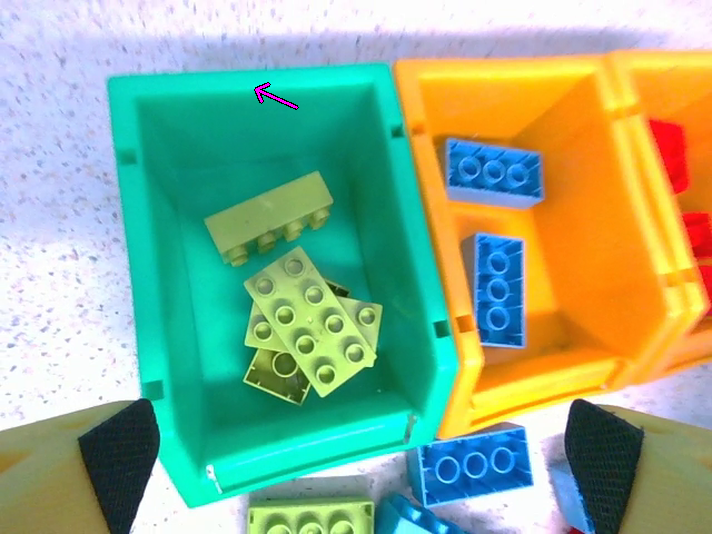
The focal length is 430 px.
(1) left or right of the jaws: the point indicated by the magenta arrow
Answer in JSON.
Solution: {"value": "left"}
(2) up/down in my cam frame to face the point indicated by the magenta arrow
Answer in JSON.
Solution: {"value": "up"}
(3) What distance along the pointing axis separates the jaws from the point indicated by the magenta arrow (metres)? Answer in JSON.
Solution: {"value_m": 0.128}
